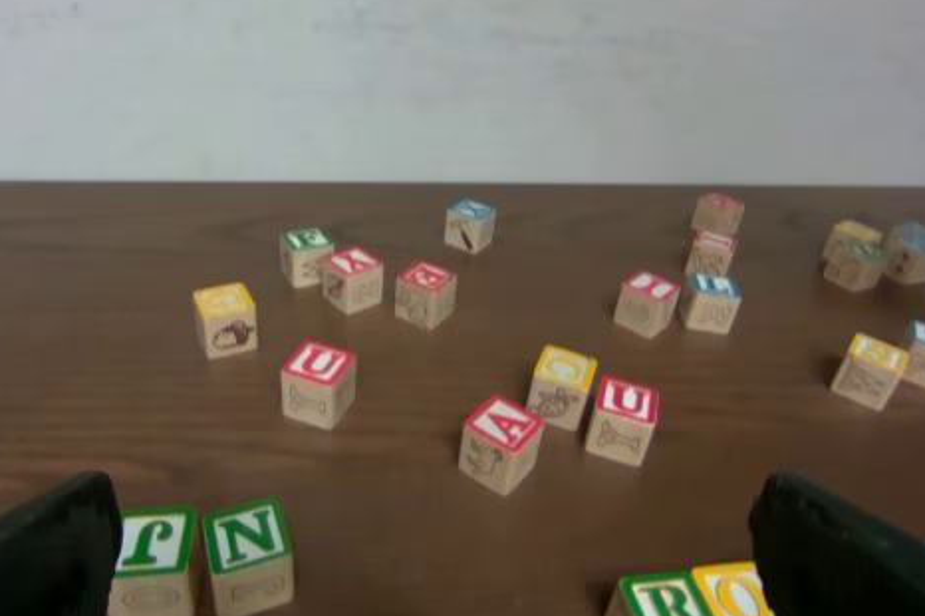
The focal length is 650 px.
> Does the green block at (x=249, y=537) measure less than 1 cm from side to side?
No.
> Is it the pale block at (x=503, y=428) or the green block at (x=249, y=537) that's farther from the camera?
Of the pale block at (x=503, y=428) and the green block at (x=249, y=537), the more remote from the camera is the pale block.
> Work out how far the green block at (x=249, y=537) is from the pale block at (x=503, y=428). I need it in centimeters.
Measured in 3D, the distance from the green block at (x=249, y=537) to the pale block at (x=503, y=428) is 12.4 cm.
